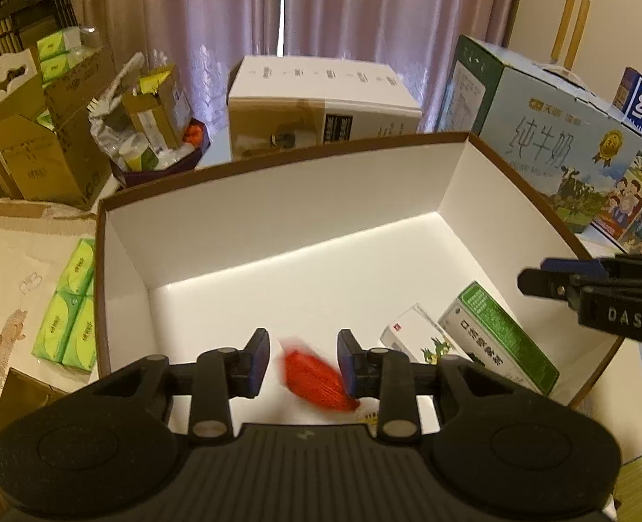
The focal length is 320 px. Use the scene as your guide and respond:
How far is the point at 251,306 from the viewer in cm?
27.9

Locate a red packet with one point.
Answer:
[314, 379]

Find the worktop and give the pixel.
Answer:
(18, 259)

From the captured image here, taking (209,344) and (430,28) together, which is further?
(430,28)

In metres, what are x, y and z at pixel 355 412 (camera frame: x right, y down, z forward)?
(0.026, 0.111, 0.219)

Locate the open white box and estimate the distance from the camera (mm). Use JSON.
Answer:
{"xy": [270, 207], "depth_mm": 261}

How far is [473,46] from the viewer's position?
0.270 meters

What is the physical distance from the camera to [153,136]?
720 millimetres

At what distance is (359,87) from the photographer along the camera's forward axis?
0.940 ft

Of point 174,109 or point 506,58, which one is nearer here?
point 506,58

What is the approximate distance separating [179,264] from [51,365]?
378 millimetres

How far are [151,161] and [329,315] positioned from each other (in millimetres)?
709

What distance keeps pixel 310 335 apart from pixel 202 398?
201mm

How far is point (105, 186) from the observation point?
32.47 inches

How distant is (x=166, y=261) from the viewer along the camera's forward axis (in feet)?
0.839

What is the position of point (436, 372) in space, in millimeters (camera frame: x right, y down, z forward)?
(36, 34, 91)

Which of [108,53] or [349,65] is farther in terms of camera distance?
[108,53]

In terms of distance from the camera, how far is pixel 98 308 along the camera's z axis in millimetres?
142

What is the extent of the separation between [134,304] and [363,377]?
191 mm

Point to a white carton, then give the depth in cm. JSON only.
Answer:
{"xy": [409, 334], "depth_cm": 24.8}

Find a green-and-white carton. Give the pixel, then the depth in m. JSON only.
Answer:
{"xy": [501, 337], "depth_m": 0.218}

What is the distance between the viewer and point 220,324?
0.869 feet
